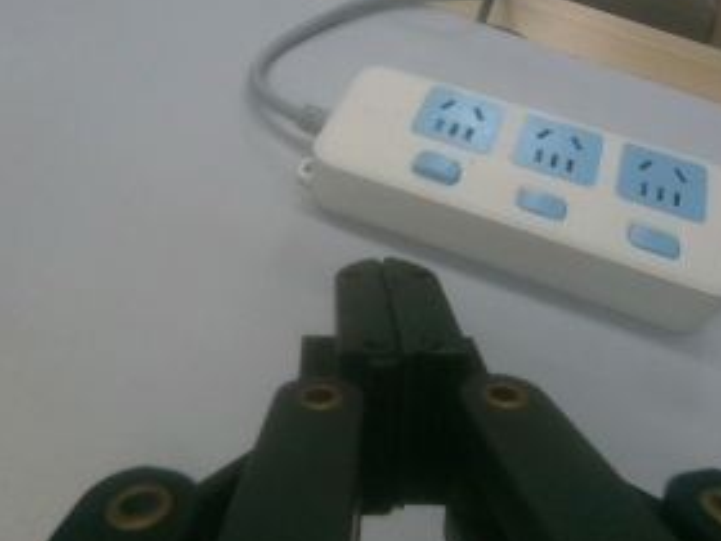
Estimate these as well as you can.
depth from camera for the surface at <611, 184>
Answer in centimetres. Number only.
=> 22.3
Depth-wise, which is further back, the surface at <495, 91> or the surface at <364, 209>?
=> surface at <495, 91>
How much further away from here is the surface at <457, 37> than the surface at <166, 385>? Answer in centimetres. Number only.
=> 13.5
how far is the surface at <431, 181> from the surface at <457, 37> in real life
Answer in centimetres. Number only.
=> 15.2
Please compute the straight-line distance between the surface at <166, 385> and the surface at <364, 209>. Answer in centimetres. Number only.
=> 10.2
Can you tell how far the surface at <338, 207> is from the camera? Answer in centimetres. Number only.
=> 23.4
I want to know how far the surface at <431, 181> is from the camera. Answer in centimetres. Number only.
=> 21.8
